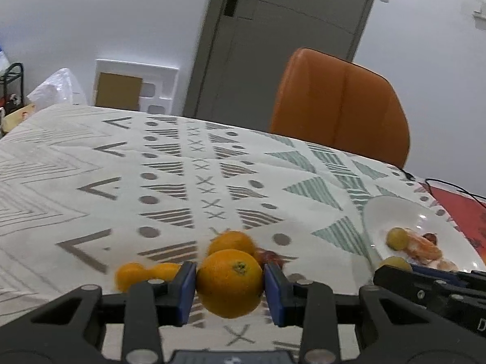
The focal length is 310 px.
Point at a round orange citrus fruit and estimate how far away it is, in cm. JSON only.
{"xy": [228, 282], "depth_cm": 12.9}
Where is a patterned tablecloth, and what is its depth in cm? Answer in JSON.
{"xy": [30, 185], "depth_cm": 25.5}
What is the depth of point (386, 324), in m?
0.07
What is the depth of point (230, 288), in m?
0.13
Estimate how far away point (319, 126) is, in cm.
75.9
